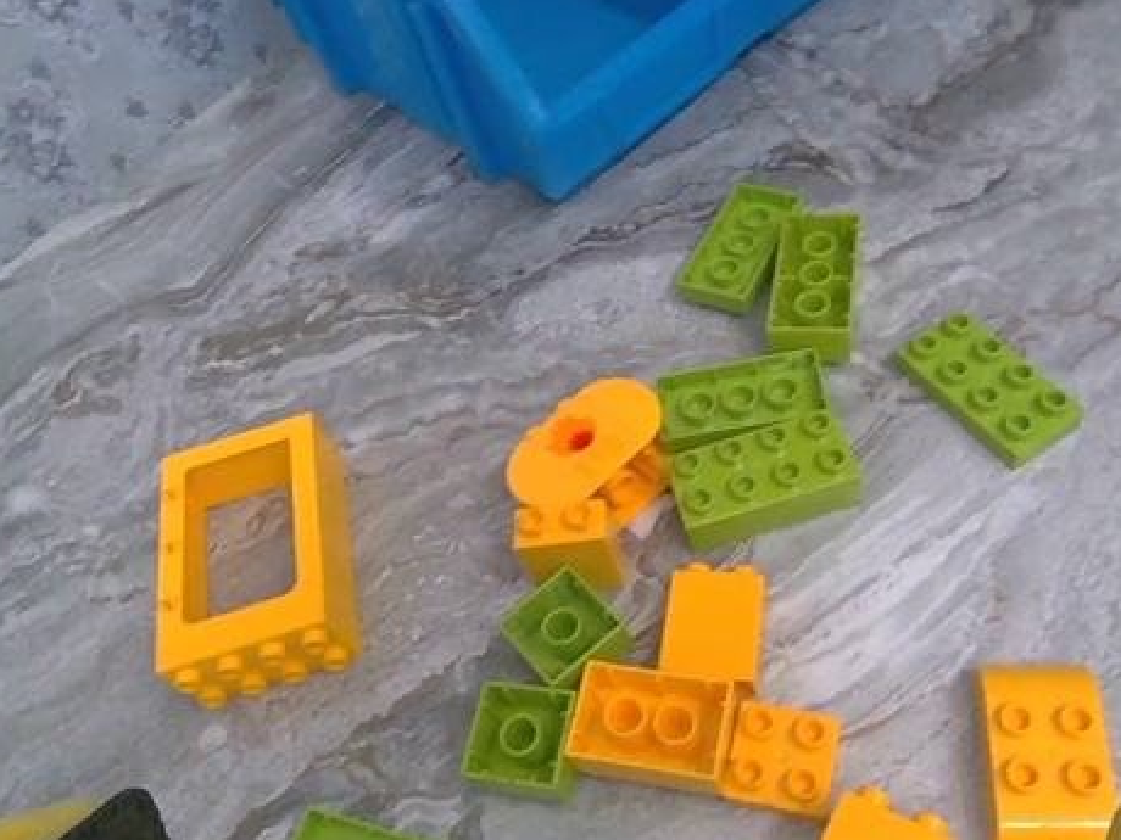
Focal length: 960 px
<question>With x increasing rightward, is the step dx from the image centre to the studs-up green brick seen at <963, 364> positive?</question>
<answer>Yes.</answer>
<question>Which piece, right or left, would the studs-up green brick seen at <963, 364> land in if the picture were sliced top to bottom at a point between the studs-up green brick seen at <963, 364> and the slim green brick seen at <724, 276>?</question>
<answer>Right.</answer>
